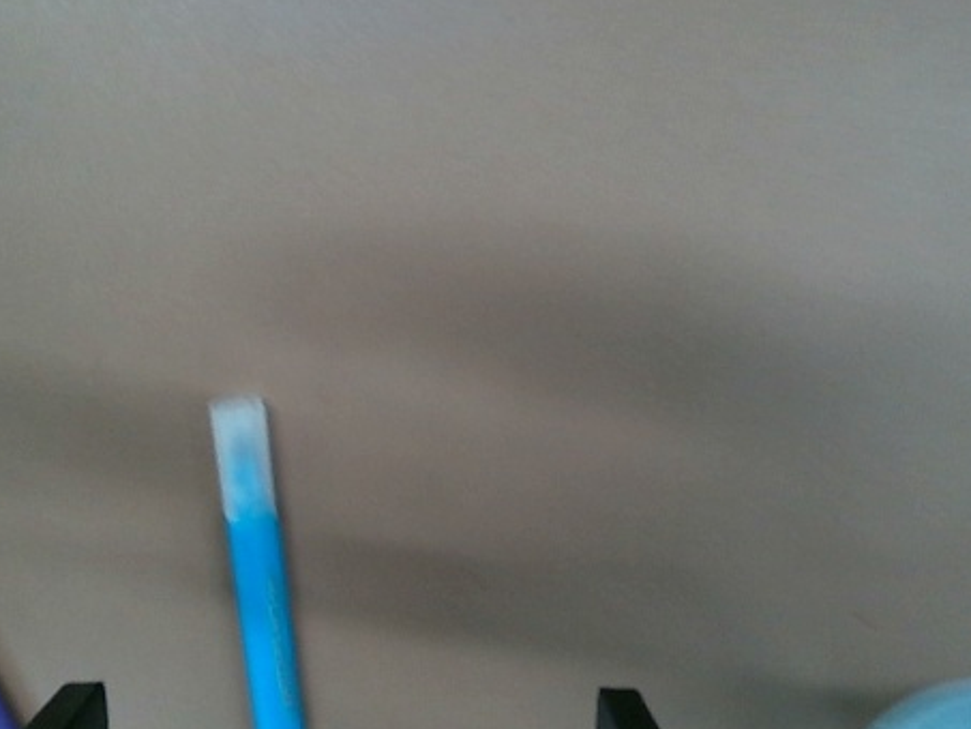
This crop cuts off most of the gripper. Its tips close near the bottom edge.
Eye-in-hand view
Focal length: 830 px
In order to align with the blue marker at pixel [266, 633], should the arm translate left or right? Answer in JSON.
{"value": "left"}
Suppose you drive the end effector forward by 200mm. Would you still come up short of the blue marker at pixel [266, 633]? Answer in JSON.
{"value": false}
